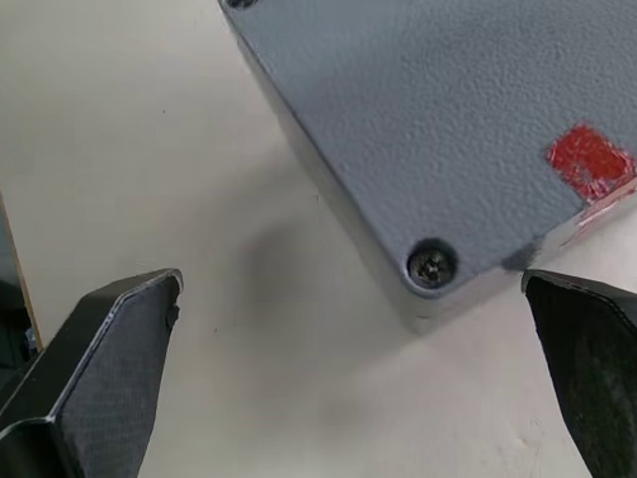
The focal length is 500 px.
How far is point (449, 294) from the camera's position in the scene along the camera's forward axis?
76 millimetres

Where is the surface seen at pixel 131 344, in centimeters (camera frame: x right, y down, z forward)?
(-2.9, 1.6, 7.7)

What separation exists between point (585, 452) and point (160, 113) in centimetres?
15.3

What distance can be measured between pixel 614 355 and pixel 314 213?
0.293ft

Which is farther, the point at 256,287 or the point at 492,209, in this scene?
the point at 256,287

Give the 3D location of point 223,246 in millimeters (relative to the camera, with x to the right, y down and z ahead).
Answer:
(-28, 2, 148)

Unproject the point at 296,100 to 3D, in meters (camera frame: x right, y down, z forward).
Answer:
(-0.004, -0.025, 0.091)

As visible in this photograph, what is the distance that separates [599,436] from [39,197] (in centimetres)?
17.0

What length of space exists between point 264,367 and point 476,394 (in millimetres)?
55

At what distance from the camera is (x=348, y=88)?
0.296 feet

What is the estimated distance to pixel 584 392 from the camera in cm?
8.0

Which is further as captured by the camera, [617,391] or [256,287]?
[256,287]

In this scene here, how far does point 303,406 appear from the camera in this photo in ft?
0.424

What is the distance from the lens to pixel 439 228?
79 millimetres

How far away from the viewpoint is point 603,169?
7.7cm

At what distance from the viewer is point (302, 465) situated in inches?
4.91

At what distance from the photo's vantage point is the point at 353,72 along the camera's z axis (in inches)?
3.59

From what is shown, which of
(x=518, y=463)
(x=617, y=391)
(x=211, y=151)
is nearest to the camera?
(x=617, y=391)

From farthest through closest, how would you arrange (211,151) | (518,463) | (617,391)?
1. (211,151)
2. (518,463)
3. (617,391)

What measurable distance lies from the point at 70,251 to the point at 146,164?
37 millimetres

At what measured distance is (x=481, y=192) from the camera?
8.0 centimetres

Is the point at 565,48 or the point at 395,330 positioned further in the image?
the point at 395,330
